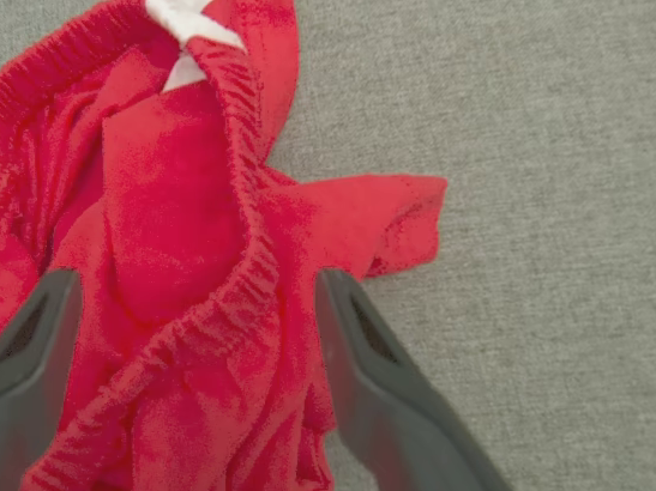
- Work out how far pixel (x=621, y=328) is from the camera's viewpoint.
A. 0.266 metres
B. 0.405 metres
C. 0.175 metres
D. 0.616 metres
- C. 0.175 metres
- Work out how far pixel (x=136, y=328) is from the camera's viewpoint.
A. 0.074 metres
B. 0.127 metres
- B. 0.127 metres
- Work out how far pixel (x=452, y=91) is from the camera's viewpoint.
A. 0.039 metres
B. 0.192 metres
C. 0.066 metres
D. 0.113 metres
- B. 0.192 metres
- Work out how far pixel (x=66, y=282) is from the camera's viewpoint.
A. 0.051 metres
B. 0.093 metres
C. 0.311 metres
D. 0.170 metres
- B. 0.093 metres
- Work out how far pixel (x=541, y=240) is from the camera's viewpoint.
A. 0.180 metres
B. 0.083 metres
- A. 0.180 metres
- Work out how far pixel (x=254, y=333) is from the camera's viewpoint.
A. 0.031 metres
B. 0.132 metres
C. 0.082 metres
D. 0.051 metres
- B. 0.132 metres
